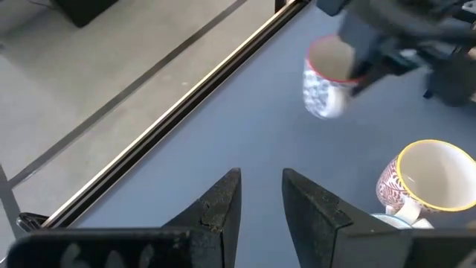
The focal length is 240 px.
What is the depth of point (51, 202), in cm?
148.9
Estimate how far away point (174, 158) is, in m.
0.452
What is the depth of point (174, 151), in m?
0.459
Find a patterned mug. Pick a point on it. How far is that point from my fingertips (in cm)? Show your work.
Where the fingertips would meet: at (262, 178), depth ≈ 11.0 cm
Patterned mug: at (427, 181), depth ≈ 30.6 cm
Ahead = object depth - fingertip depth = 30.6 - 11.0 = 19.6 cm
Right of the fingertips ≈ 23.0 cm
Down from the fingertips ≈ 3.8 cm
Total distance = √(ahead² + right² + down²) = √(19.6² + 23.0² + 3.8²) = 30.5 cm
